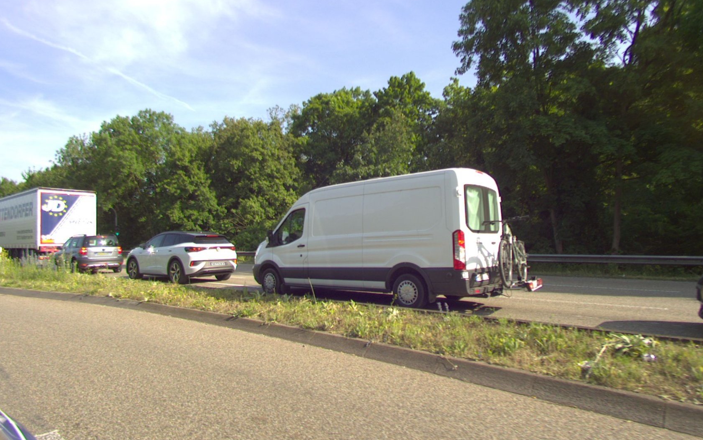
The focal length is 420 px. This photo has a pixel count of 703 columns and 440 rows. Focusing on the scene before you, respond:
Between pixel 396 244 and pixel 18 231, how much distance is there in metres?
24.0

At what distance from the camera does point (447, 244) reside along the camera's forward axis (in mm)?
6791

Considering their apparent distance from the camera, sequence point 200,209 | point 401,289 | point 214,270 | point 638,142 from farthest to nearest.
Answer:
point 200,209, point 638,142, point 214,270, point 401,289

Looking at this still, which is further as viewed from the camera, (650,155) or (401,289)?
(650,155)

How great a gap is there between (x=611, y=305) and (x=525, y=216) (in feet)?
8.57

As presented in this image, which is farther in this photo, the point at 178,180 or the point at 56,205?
the point at 178,180

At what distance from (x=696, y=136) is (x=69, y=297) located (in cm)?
2229

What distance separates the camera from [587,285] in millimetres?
11869

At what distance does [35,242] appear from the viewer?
20725mm

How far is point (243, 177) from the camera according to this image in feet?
141

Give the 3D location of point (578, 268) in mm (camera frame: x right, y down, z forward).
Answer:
(8576, 1768, 15697)

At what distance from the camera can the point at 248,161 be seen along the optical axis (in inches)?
1653

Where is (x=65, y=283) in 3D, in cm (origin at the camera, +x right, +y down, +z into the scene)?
(-854, 184, 1253)

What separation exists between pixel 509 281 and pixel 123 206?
1979 inches

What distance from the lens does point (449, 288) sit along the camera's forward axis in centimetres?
673

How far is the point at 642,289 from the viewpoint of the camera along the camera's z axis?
35.2ft

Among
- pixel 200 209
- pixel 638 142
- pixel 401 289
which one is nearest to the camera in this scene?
pixel 401 289

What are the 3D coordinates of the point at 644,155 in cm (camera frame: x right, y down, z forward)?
(1284, -273, 1828)

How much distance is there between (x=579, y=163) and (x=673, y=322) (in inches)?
615

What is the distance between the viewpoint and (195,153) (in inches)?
1728

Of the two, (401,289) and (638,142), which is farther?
(638,142)

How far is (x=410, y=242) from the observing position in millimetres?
7210

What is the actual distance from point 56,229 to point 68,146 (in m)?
42.8
